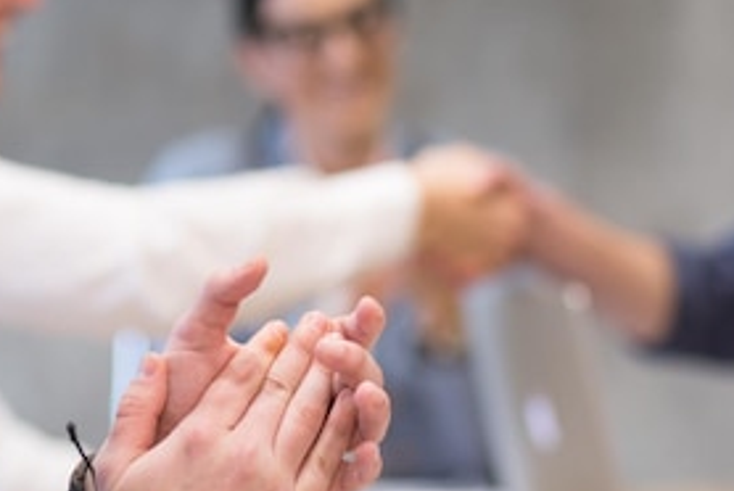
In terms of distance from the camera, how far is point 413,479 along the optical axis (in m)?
3.69

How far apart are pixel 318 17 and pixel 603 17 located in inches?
44.4

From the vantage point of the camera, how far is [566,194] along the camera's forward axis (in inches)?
207

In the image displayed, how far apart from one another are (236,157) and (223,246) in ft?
5.50

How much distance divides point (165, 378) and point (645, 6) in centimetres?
385

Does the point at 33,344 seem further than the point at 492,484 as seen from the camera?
Yes

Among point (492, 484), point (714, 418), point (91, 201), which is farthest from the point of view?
point (714, 418)

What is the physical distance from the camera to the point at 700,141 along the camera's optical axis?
16.3ft

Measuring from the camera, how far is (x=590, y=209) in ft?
17.2

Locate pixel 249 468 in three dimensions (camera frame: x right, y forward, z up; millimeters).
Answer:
(-62, 1334, -117)

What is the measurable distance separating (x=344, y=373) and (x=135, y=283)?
1.18 m

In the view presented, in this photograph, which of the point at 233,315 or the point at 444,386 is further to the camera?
the point at 444,386

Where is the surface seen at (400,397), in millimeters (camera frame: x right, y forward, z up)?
(51, 3943, -236)

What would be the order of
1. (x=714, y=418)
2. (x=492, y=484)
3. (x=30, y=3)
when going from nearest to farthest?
(x=30, y=3) → (x=492, y=484) → (x=714, y=418)

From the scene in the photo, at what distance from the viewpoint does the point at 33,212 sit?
2543mm

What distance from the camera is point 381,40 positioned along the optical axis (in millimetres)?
4313

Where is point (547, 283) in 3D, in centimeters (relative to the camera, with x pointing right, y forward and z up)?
(22, 312, -5)

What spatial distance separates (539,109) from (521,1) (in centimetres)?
23

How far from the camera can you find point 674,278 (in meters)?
3.42

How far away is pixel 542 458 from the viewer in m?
2.94

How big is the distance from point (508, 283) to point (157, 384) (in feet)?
5.51

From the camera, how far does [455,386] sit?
12.9 ft

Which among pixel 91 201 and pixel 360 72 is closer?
pixel 91 201
